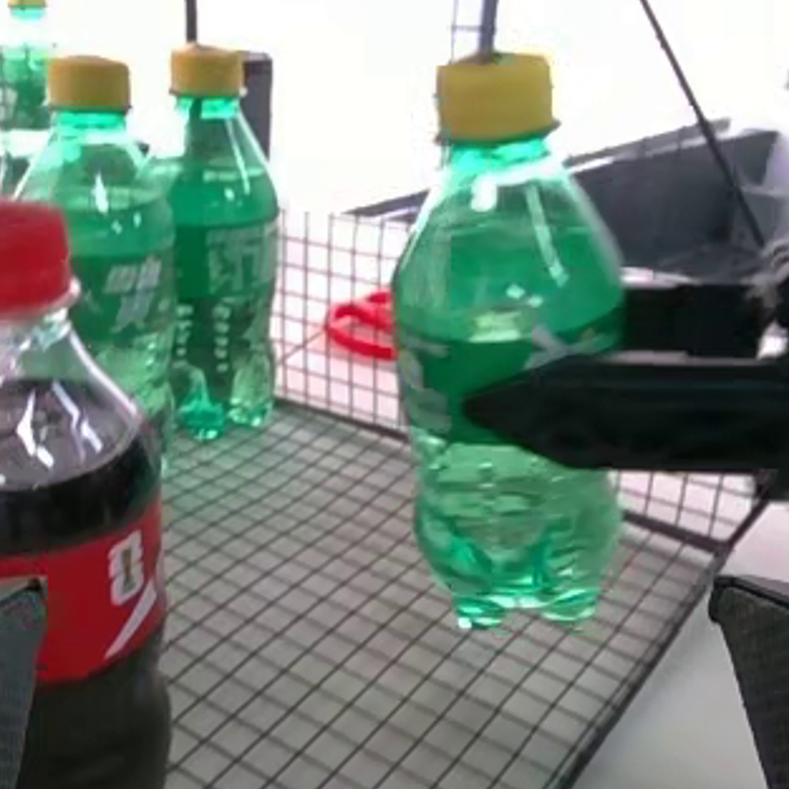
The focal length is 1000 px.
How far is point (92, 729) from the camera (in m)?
0.228
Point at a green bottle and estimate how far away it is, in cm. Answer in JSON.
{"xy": [225, 205], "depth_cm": 39.6}
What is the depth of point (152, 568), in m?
0.224
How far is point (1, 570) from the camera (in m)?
0.202
